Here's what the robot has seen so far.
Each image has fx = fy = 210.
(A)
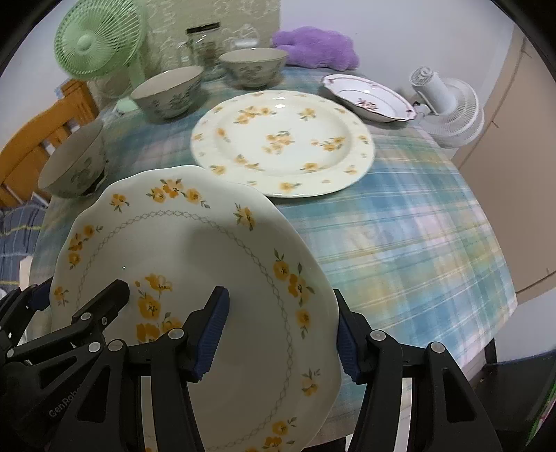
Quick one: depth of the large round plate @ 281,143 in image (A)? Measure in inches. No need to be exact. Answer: Roughly 9 in from the viewpoint.
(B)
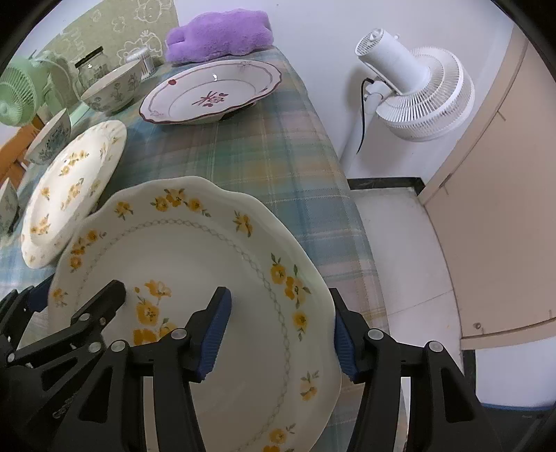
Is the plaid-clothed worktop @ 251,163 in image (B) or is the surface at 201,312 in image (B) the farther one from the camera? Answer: The plaid-clothed worktop @ 251,163 in image (B) is farther.
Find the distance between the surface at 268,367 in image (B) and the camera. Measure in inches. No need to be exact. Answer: I'd estimate 4 in.
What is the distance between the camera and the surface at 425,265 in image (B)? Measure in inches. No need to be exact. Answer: Somewhere near 34 in.
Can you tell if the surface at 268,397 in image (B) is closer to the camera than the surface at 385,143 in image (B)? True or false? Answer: true
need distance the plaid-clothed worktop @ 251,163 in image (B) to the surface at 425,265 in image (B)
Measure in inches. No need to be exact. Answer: My estimate is 42 in.
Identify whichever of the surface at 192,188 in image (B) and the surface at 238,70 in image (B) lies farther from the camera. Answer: The surface at 238,70 in image (B) lies farther out.
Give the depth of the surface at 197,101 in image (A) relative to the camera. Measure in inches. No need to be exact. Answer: It's roughly 12 in from the lens.
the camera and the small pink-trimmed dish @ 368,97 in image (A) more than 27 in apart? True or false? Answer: false
